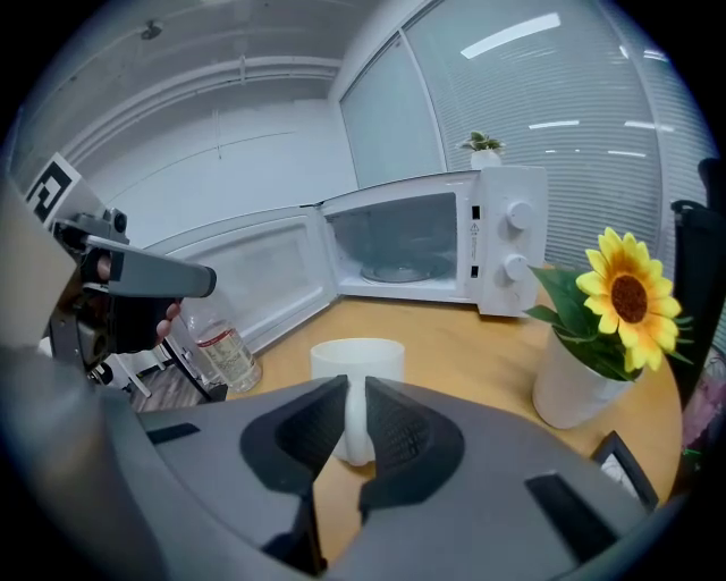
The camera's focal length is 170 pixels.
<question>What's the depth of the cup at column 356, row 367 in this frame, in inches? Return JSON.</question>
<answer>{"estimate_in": 4.5}</answer>
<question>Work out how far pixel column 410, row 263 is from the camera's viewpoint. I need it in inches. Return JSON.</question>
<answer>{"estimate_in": 19.7}</answer>
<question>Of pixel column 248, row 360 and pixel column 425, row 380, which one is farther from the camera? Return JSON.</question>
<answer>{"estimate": "pixel column 248, row 360"}</answer>
